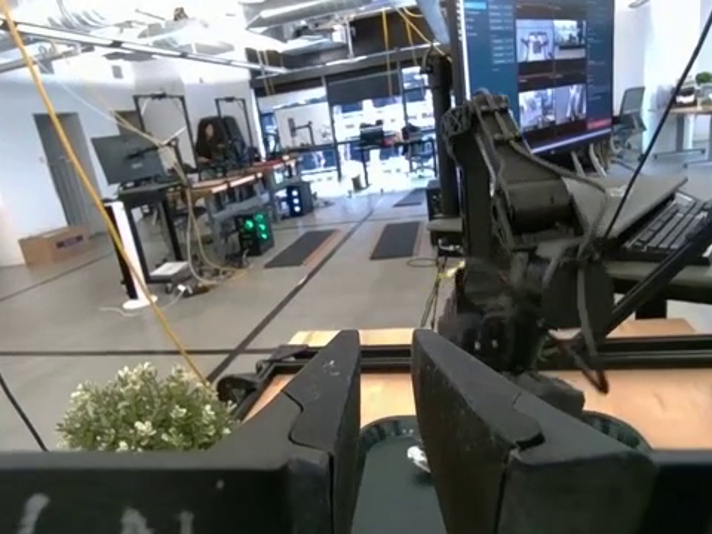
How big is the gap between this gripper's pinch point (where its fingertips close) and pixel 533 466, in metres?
0.06

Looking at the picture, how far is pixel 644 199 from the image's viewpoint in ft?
3.88

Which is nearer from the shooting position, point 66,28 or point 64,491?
point 64,491

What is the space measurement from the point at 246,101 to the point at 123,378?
6406 millimetres

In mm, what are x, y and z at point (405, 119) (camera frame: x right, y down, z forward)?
(634, -1893, 6189)

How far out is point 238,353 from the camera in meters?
3.16

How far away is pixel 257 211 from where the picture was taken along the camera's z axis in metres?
5.72

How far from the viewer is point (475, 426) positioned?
7.0cm

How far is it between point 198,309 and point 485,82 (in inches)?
138.68

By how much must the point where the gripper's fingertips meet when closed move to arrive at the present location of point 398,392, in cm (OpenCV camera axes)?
(6.2, 19.0, 69.5)

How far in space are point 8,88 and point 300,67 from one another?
3.73 meters

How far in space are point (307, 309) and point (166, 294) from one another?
68.15 inches

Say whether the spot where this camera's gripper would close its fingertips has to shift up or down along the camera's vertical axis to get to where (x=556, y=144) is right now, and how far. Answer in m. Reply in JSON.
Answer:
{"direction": "up", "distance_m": 0.358}

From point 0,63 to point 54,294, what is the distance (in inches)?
122.69

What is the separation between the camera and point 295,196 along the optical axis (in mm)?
6485

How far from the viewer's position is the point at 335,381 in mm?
76

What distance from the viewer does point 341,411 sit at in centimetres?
6.7

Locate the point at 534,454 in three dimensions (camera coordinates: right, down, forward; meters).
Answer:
(0.021, 0.022, 0.056)

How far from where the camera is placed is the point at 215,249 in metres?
5.45

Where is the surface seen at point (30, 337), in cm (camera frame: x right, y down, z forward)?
(-273.4, 59.2, 393.7)

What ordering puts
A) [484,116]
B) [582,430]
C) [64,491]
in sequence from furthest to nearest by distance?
[484,116] → [582,430] → [64,491]

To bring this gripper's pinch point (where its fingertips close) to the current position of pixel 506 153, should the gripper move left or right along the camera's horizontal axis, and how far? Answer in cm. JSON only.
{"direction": "right", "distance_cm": 16.4}

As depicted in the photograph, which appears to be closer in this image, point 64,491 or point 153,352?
point 64,491

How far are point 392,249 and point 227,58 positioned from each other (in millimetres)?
3401

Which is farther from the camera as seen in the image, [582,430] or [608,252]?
[608,252]

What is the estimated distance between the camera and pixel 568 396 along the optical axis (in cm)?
47.2

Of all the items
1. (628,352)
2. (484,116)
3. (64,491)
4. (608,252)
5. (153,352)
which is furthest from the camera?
(153,352)
